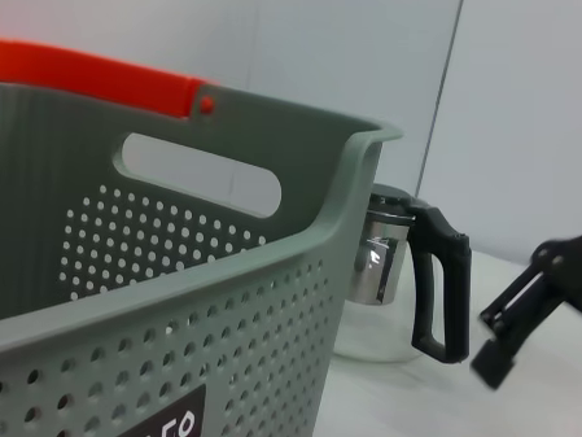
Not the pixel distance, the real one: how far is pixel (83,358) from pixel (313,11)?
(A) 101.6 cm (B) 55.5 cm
B
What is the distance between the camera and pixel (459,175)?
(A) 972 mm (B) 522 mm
A
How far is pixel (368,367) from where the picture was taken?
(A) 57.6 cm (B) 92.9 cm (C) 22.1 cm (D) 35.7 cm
A
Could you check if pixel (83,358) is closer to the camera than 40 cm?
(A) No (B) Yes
B
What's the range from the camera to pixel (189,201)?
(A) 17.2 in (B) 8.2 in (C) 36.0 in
A
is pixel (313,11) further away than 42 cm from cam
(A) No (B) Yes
B
